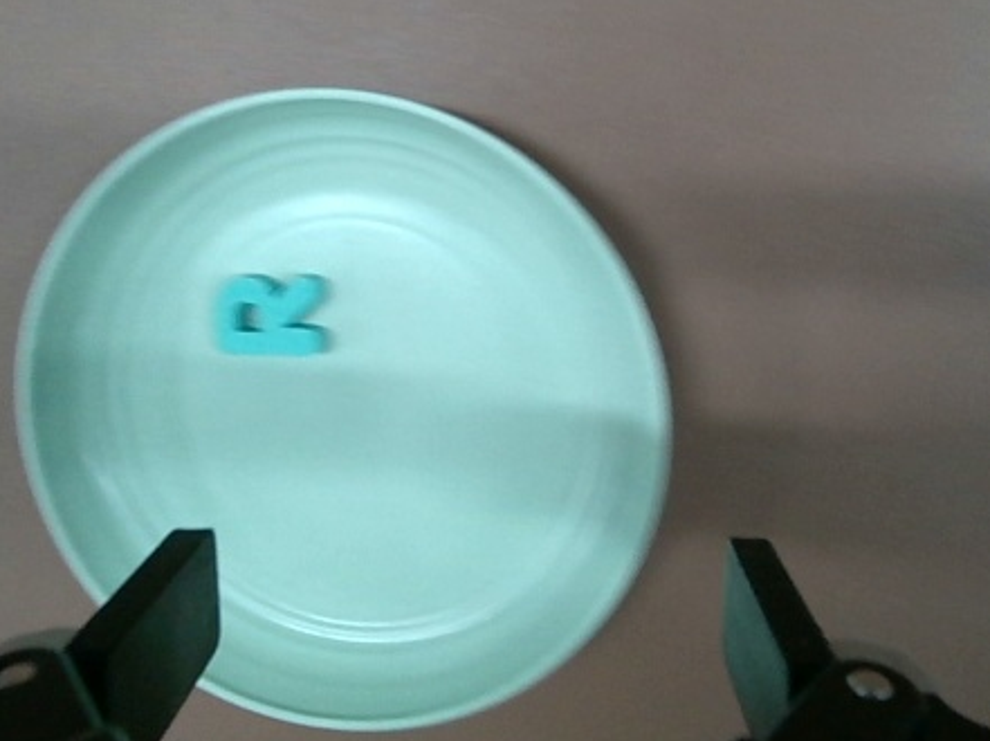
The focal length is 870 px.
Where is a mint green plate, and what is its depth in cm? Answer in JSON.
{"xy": [328, 333], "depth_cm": 27.9}
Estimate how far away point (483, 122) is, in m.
0.270
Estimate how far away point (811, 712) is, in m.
0.101
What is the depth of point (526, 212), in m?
0.256
